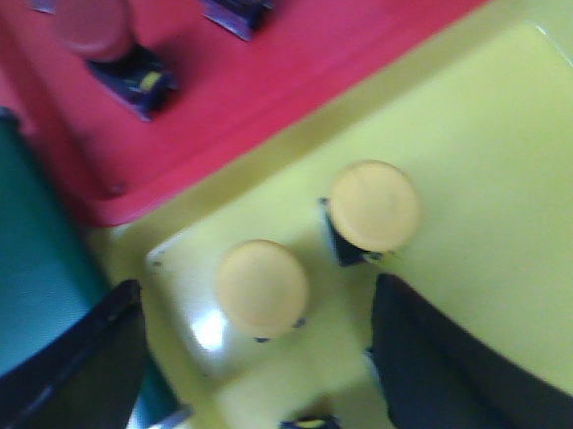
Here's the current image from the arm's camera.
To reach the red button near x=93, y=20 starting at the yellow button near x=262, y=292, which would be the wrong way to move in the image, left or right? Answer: right
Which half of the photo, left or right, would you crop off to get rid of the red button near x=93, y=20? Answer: left
